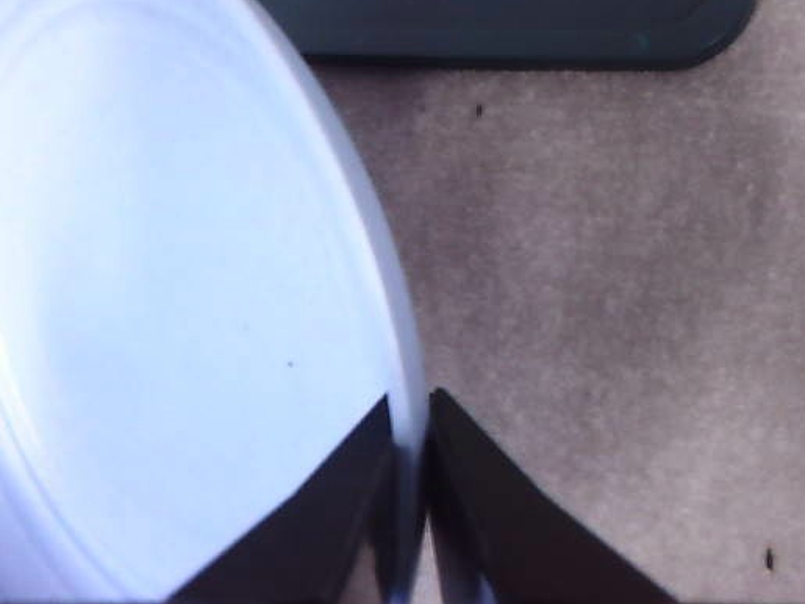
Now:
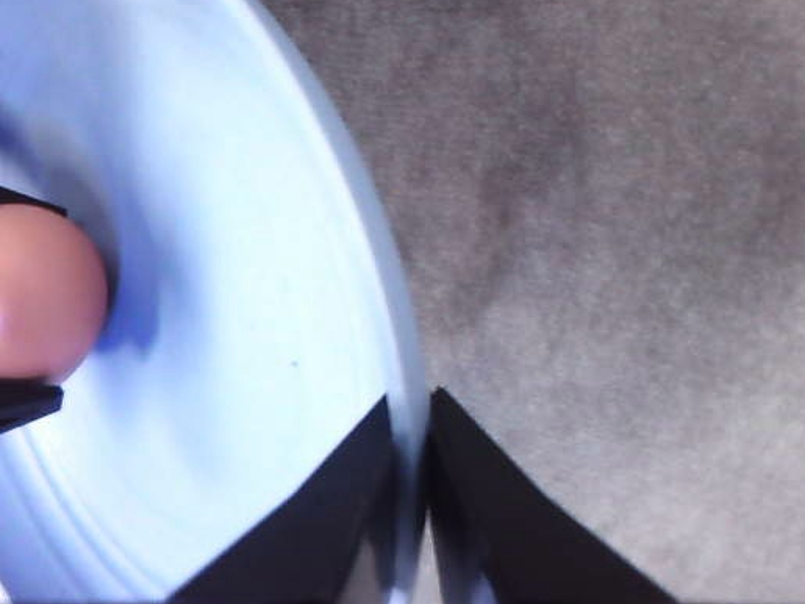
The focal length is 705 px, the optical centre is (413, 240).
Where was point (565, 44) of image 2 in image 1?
[418, 204]
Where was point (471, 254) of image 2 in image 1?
hidden
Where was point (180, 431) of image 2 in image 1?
[80, 538]
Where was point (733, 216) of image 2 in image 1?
[545, 337]
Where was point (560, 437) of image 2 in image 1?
hidden
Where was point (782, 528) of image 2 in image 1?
hidden
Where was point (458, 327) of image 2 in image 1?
hidden
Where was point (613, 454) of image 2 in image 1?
hidden
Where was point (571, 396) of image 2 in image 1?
hidden
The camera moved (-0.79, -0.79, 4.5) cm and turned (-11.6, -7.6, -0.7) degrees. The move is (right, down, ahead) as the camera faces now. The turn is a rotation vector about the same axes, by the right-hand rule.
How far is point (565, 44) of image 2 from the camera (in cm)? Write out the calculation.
Match in image 1: (418, 204)
Lens distortion: small
Without the rotation = (418, 204) rotated by (11.6, 7.6, 0.7) degrees = (516, 57)
Parallax in x = 516 - 565 = -49 px
Pixels from centre = 516 - 413 = 103 px
Depth = (focal length · move right - pixels from centre · move ahead) / parallax = (705 · (-0.79) - 103 · 4.5) / (-49) = (-556.95 - 463.5) / (-49) = -1020.45 / (-49) = 20.8 cm
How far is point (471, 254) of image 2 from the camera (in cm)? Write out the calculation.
Match in image 1: hidden, so can't triangulate
Estimated depth ≈ 22.2 cm
